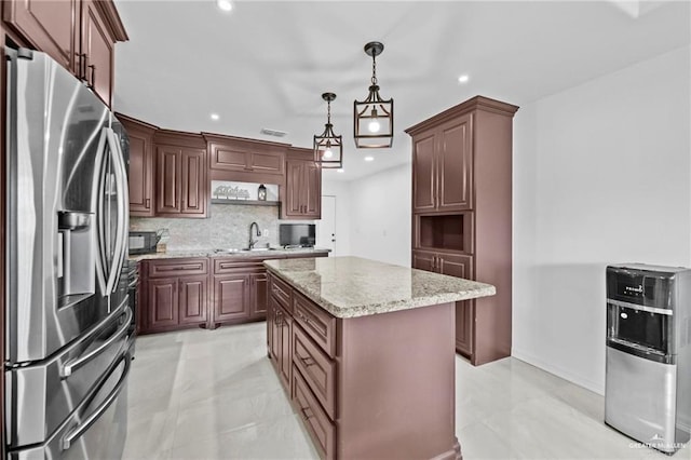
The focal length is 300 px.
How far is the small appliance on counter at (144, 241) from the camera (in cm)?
374.5
